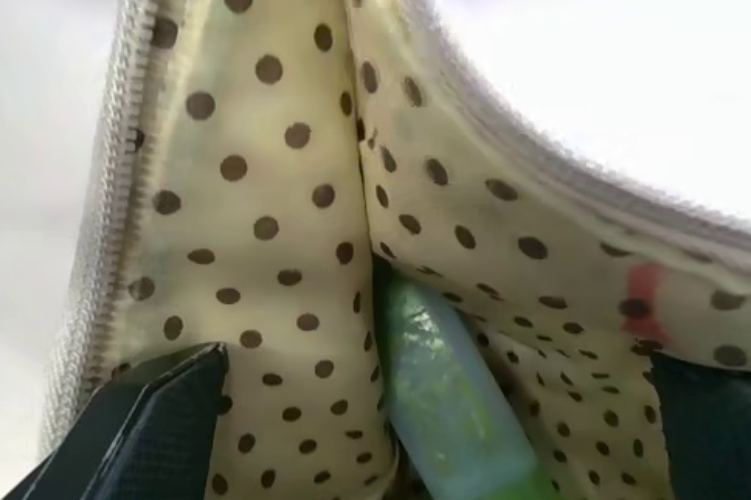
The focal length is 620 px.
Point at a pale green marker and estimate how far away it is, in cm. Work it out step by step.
Position in the image: (477, 469)
Endpoints: (420, 477), (518, 421)
Apparent span = √((518 − 420)² + (477 − 421)²) = 113 px
Actual span ≈ 2.1 cm
Depth = focal length × actual span / apparent span = 620 × 2.1 / 113 = 11.5 cm
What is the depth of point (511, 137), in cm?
6.4
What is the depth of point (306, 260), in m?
0.095
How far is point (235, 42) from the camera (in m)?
0.077
